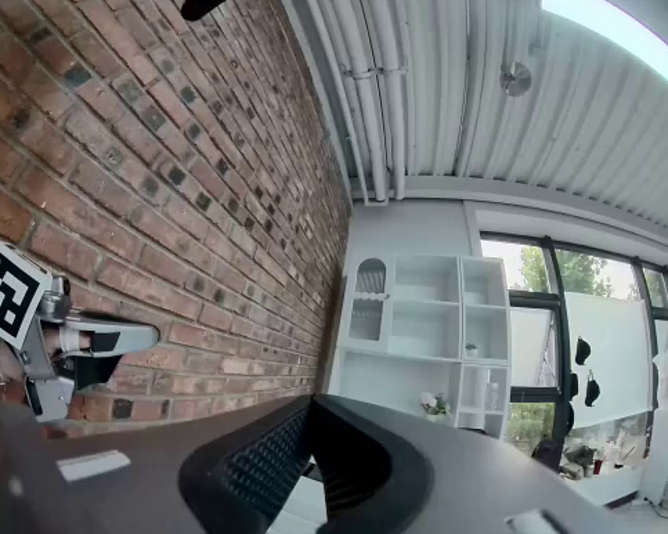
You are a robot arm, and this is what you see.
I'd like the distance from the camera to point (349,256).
1.820 meters
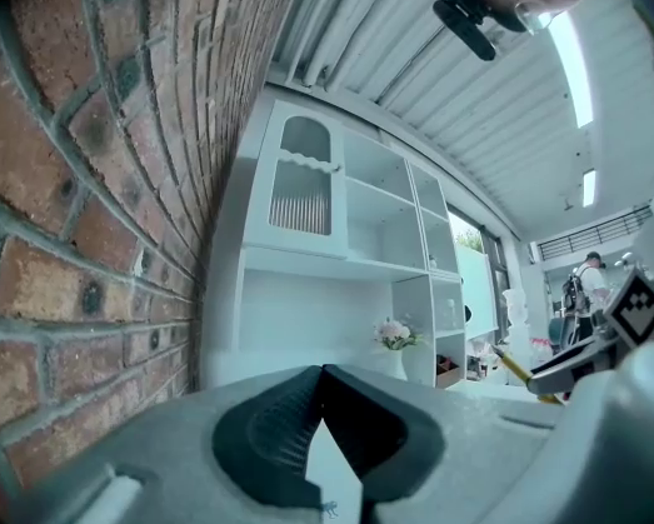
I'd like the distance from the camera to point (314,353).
0.759 meters
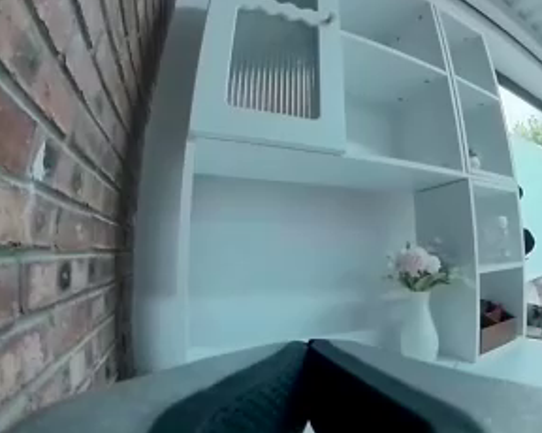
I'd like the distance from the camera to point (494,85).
0.773 meters
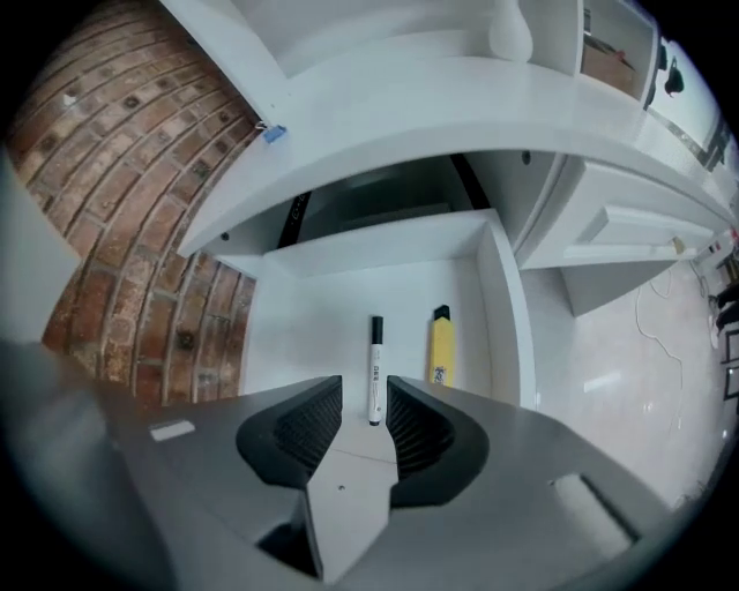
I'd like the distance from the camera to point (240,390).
0.201 meters
